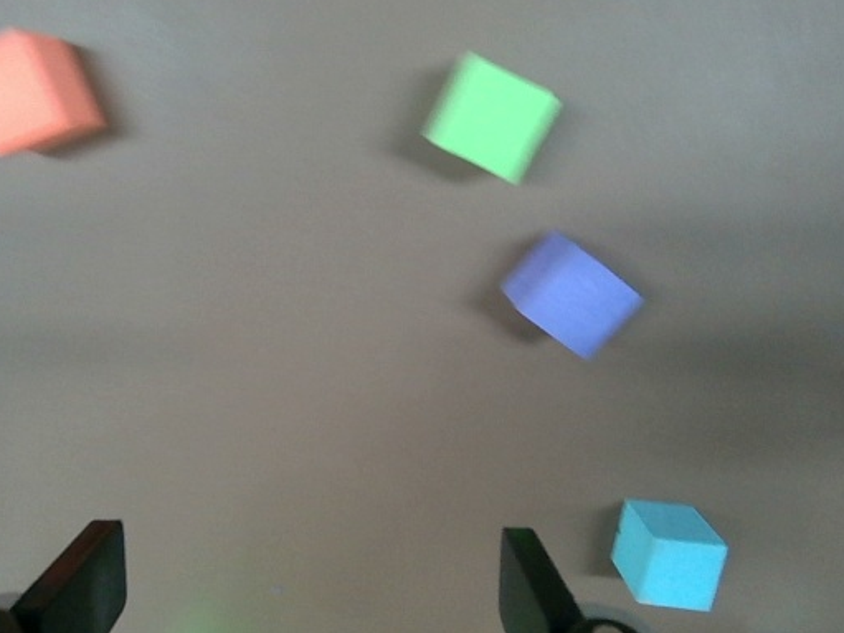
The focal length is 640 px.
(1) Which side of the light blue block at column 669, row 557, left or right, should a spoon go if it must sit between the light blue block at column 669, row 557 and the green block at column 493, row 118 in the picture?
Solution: left
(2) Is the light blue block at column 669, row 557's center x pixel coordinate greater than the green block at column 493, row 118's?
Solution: yes
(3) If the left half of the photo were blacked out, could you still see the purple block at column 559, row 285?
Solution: yes
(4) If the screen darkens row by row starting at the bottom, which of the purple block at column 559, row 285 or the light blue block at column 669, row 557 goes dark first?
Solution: the light blue block
